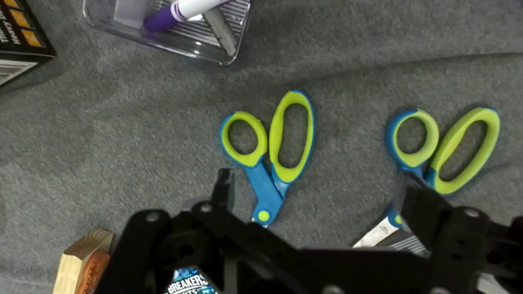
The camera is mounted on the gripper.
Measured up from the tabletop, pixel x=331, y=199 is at 0 cm.
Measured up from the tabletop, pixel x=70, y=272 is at 5 cm.
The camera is 26 cm above the tabletop.
